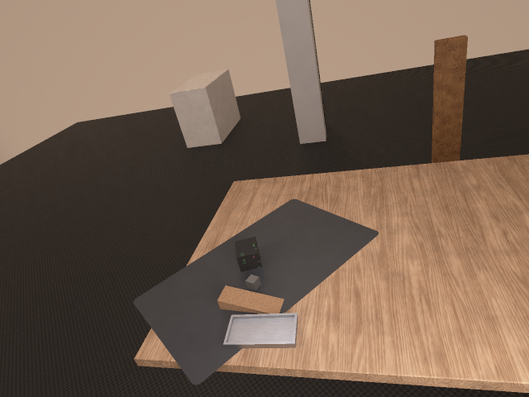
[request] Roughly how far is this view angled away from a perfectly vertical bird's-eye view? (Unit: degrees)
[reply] 61
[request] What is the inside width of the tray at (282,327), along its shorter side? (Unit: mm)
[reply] 72
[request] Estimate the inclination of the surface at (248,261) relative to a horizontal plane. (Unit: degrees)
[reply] 90
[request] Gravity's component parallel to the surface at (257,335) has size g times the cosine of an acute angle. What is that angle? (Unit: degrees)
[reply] 90
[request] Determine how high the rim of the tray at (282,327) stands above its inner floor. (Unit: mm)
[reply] 8
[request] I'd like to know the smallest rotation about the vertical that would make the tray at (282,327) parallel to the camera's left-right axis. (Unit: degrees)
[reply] 8
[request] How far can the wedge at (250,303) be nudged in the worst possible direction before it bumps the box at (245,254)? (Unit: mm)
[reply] 83
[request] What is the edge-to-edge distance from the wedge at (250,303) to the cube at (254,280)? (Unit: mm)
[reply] 18
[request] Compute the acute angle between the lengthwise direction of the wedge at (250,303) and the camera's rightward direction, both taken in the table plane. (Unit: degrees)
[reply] 18
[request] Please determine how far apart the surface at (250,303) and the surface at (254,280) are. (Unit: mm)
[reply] 68
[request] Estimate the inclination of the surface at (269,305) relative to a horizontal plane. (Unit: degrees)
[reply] 11
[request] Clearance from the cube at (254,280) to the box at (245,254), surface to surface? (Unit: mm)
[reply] 50
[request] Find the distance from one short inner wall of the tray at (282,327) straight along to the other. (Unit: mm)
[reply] 150
